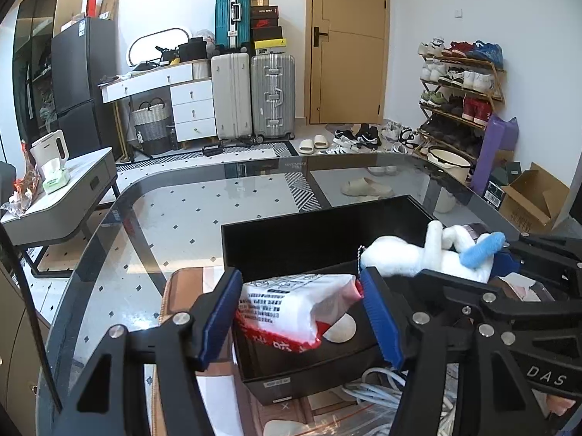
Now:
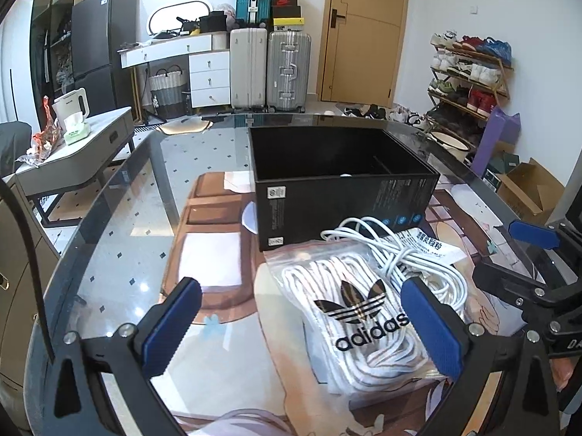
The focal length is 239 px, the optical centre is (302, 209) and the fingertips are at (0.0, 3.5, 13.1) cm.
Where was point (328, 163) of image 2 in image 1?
[328, 249]
